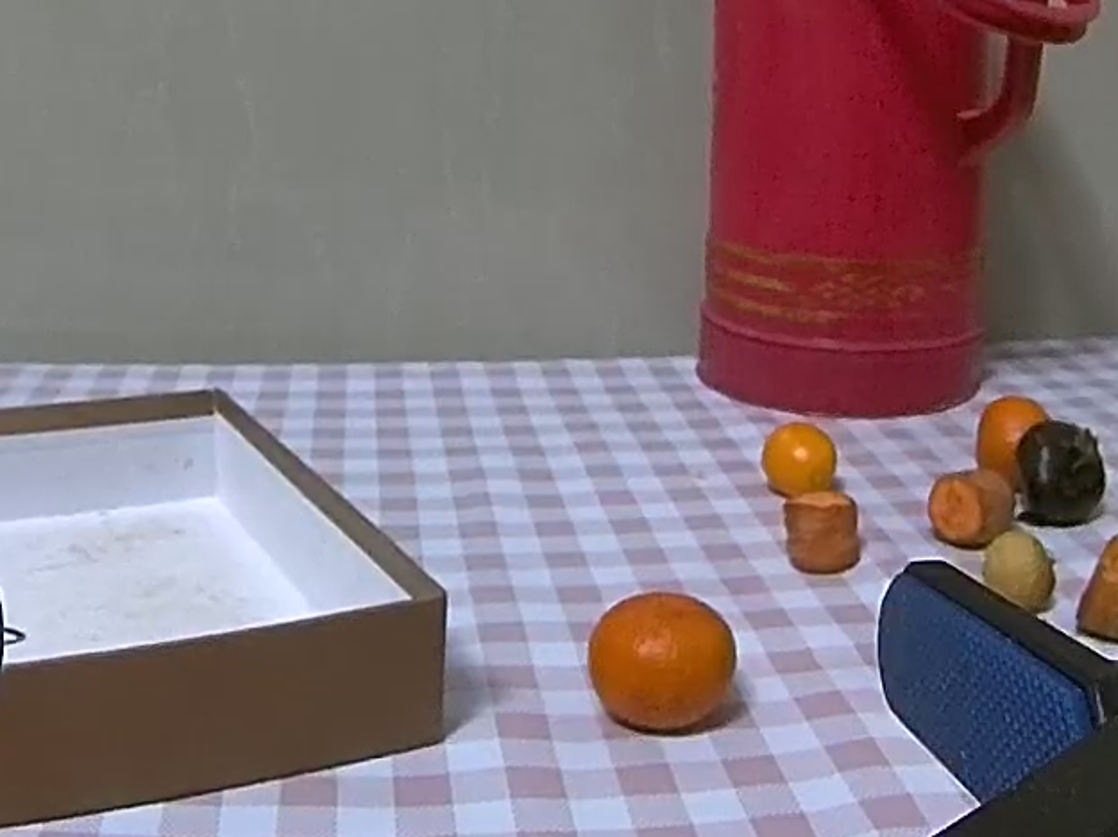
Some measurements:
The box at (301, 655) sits 12.9 in from the camera.
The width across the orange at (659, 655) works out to 1.6 in.
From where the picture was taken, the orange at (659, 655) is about 13.7 in away.
